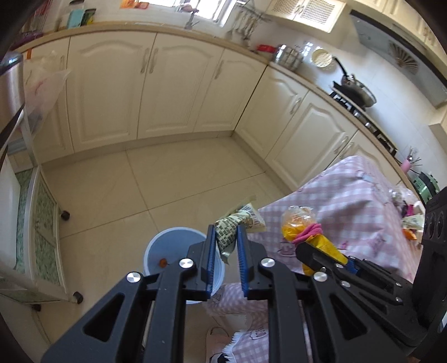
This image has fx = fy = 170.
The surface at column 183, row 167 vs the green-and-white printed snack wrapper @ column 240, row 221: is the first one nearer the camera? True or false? False
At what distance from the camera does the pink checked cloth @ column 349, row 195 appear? ~23.2 cm
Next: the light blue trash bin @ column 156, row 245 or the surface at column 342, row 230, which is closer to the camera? The surface at column 342, row 230
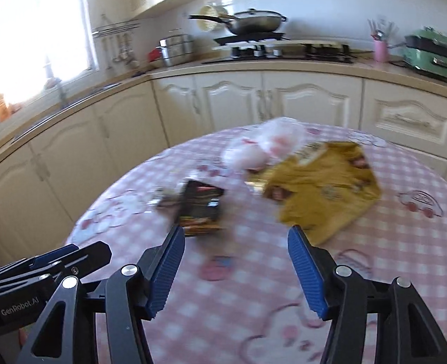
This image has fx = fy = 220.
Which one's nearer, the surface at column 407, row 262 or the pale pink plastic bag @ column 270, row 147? The surface at column 407, row 262
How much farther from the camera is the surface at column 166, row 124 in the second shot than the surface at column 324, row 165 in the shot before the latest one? 44.6 cm
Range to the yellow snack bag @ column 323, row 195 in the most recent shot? ~20.5 cm
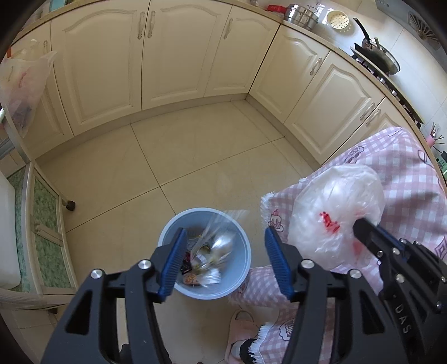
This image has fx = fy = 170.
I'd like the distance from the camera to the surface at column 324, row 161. ~102.8 cm
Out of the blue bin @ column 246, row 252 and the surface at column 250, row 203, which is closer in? The blue bin @ column 246, row 252
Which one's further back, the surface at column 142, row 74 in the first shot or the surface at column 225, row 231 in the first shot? The surface at column 142, row 74 in the first shot
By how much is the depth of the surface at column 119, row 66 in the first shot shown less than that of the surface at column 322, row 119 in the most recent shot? 34.8 cm
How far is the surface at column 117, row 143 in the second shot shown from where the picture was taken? ~122.2 cm
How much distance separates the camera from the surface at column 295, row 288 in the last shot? ~6.2 cm
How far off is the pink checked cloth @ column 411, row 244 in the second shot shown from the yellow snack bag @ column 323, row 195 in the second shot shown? ~11.6 cm
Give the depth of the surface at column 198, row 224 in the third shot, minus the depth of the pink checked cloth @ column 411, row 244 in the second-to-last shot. 36.9 cm
